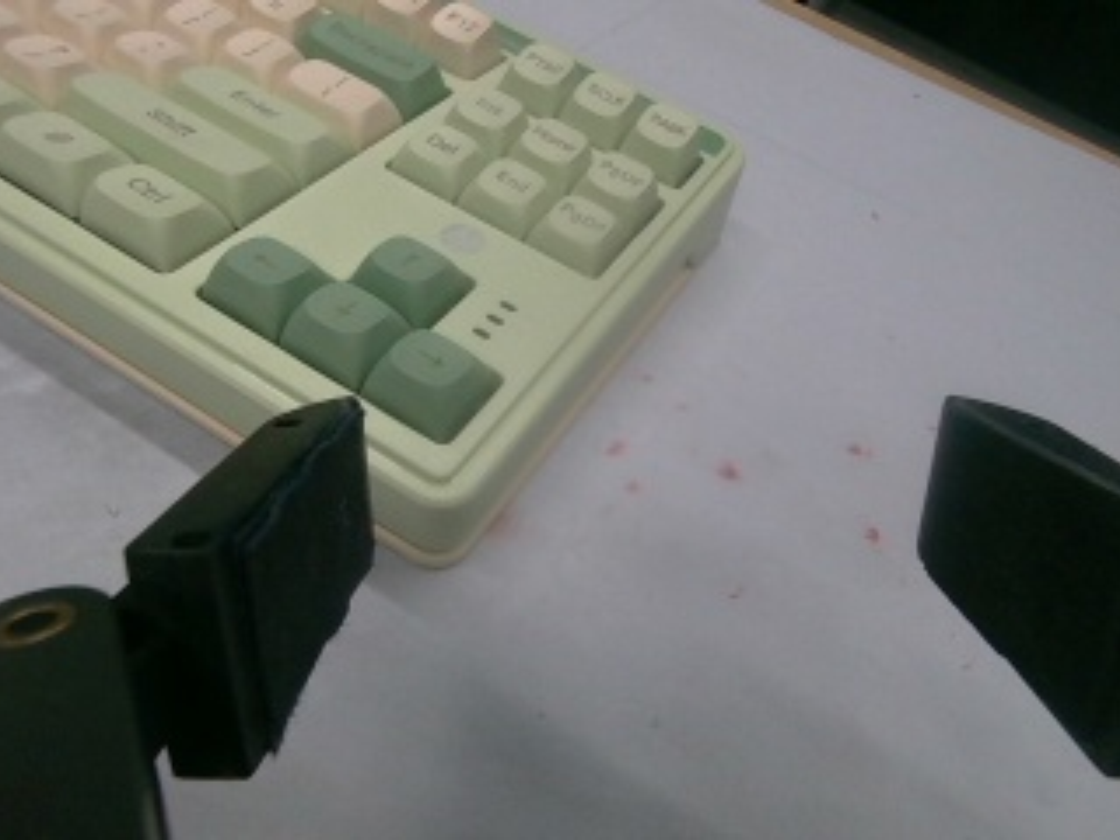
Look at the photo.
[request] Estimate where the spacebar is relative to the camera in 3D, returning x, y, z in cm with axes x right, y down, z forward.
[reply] (-8.7, -5.9, 15.7)
